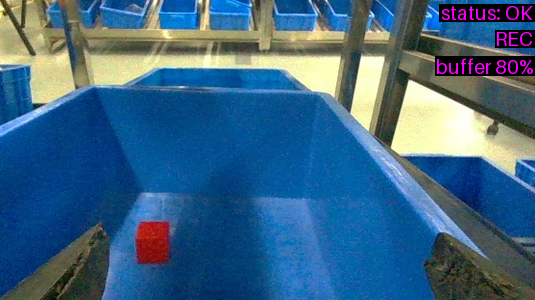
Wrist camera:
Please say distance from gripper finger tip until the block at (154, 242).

~36 centimeters.

